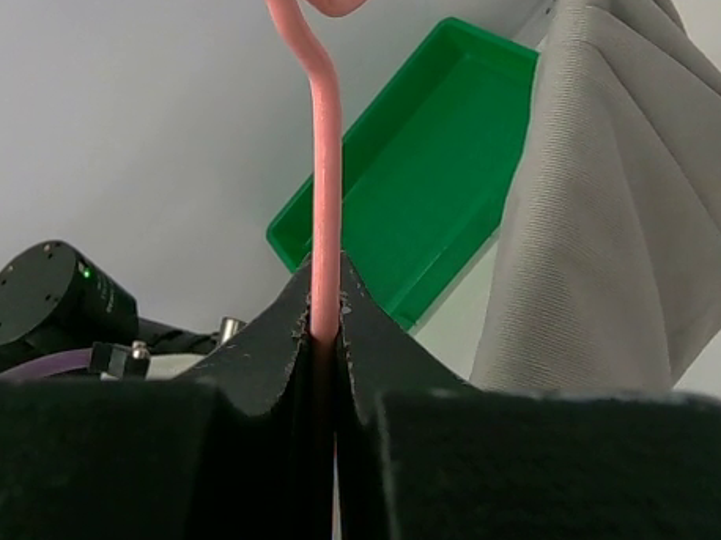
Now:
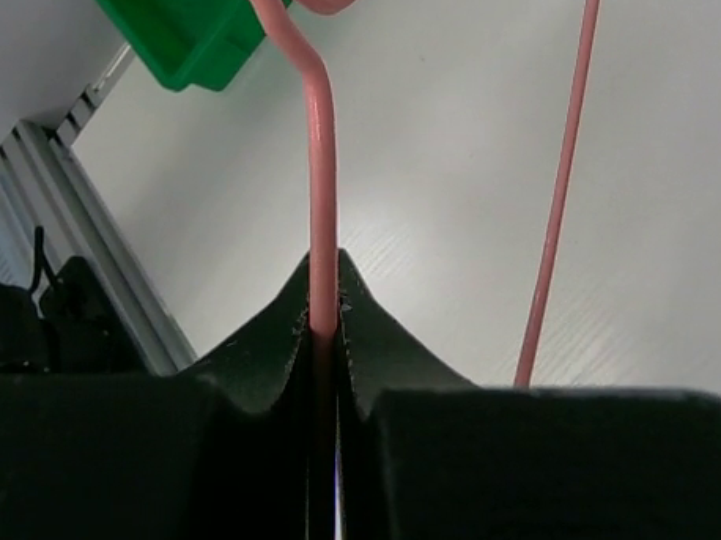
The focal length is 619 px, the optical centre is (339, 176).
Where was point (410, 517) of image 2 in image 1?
on the gripper
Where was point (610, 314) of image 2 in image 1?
out of view
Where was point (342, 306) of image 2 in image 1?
on the gripper
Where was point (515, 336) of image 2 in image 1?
out of view
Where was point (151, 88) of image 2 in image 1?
hidden
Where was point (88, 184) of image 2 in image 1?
hidden
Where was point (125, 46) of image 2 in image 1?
hidden
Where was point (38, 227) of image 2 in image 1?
hidden
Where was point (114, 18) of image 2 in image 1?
hidden
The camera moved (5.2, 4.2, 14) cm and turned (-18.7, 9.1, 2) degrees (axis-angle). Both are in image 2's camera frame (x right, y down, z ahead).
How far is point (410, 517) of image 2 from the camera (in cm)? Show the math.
Match in image 1: it moves with the camera, so can't triangulate
Depth by eye ~ 3.0 cm
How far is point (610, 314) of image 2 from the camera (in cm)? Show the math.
Match in image 1: out of view, so can't triangulate
Depth by eye ~ 36.0 cm
